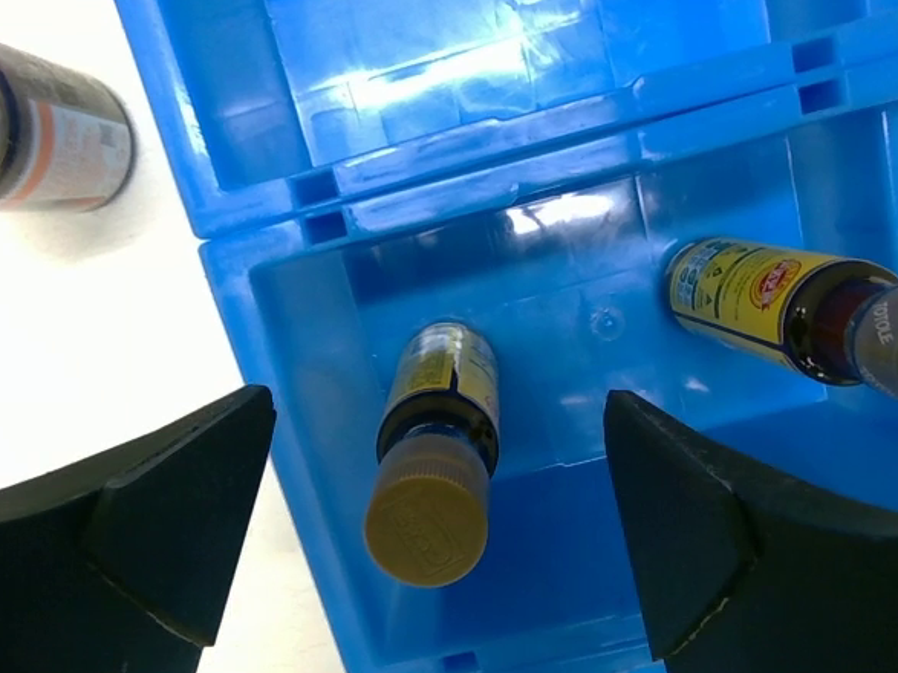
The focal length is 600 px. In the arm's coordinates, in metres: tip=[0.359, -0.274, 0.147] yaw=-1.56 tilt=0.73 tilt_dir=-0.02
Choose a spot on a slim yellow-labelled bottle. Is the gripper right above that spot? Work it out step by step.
Slim yellow-labelled bottle: pixel (829, 317)
Where the gripper would land: (438, 357)
Gap right in the image ~ 0.105 m
Gap up in the image ~ 0.019 m
Image right, in the arm's axes = (cos(yaw), sin(yaw)) = (cos(-1.56), sin(-1.56)) = (0.011, -1.000)
Image up, in the arm's axes = (-sin(yaw), cos(yaw)) = (1.000, 0.011)
Move = gap right * image right + gap up * image up = 0.105 * (0.011, -1.000) + 0.019 * (1.000, 0.011) = (0.020, -0.105) m
Goal = tip + move = (0.359, -0.274) + (0.020, -0.105) = (0.379, -0.379) m
Distance to move = sqrt(0.020**2 + (-0.105)**2) = 0.107 m
Lined up (within 0.02 m)? 0.107 >= 0.02, so no
